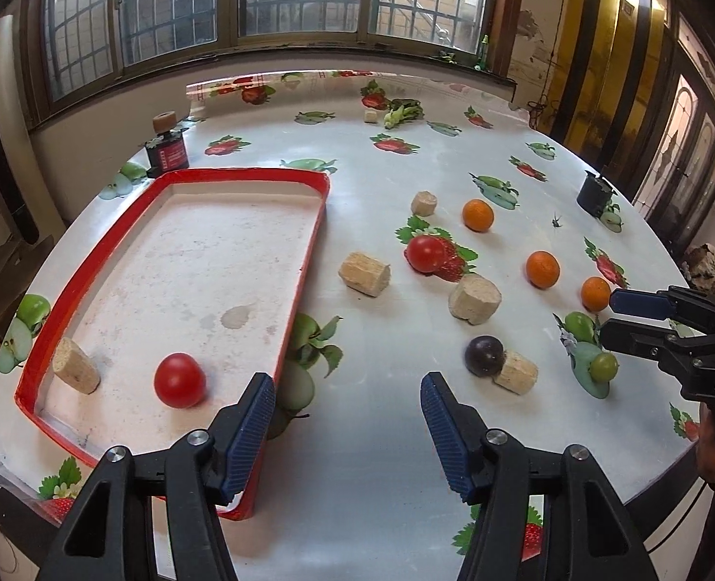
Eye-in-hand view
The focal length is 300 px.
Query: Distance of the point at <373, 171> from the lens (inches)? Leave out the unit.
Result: 14.4
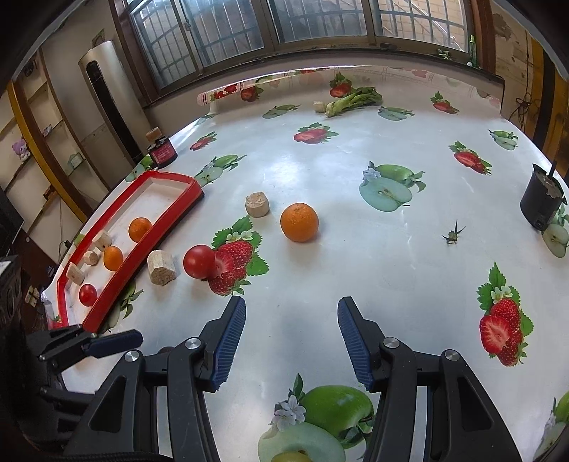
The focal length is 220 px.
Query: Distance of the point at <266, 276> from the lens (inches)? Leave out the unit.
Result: 7.5
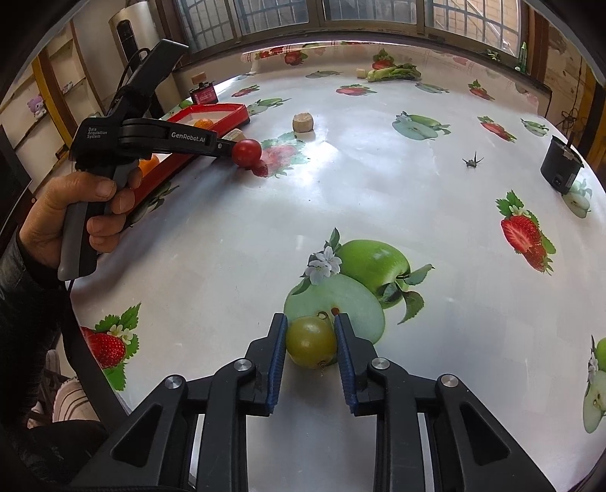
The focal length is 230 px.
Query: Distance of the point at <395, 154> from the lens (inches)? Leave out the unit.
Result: 8.3
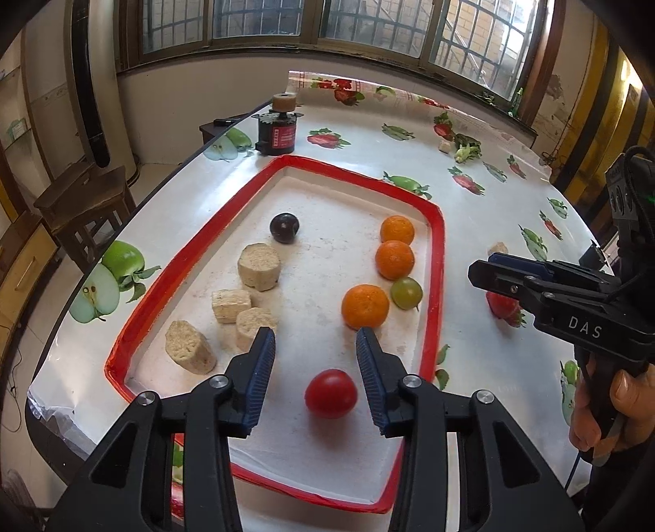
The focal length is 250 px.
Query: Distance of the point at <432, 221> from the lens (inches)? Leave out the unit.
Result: 10.6
